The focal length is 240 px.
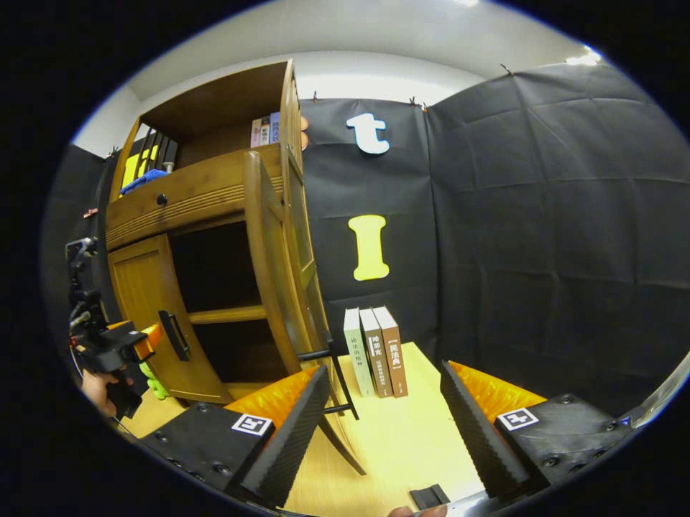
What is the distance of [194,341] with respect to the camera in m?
0.434

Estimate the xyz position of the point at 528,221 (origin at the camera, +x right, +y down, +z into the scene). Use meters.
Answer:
(0.630, -0.155, 0.603)

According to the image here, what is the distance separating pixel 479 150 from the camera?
2.487 feet

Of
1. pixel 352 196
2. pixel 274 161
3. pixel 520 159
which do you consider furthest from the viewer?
pixel 352 196

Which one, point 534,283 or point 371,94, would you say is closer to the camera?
point 534,283

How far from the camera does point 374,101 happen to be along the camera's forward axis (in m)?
1.016

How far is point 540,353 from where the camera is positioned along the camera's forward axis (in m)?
0.535

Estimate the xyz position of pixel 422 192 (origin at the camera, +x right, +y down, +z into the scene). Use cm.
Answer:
(37.5, -37.6, 105.5)

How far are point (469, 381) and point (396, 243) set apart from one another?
3.205 feet

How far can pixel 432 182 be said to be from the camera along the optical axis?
106.2 cm

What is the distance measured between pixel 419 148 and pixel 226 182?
1.020m

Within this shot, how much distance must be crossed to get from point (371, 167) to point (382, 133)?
0.245 m

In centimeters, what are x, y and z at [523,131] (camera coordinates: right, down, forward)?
(63.4, -55.9, 53.4)

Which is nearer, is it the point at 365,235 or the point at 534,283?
the point at 534,283

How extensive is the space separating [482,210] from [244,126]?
1.060 metres

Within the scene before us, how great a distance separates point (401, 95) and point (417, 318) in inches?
58.15

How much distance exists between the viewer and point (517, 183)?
2.036 ft

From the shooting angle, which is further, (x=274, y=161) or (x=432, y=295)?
(x=432, y=295)

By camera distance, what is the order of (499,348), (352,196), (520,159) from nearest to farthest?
(520,159), (499,348), (352,196)

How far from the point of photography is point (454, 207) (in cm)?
94.4

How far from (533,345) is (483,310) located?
29.2cm

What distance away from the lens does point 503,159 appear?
25.84 inches

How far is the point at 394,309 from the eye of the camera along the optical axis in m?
1.056
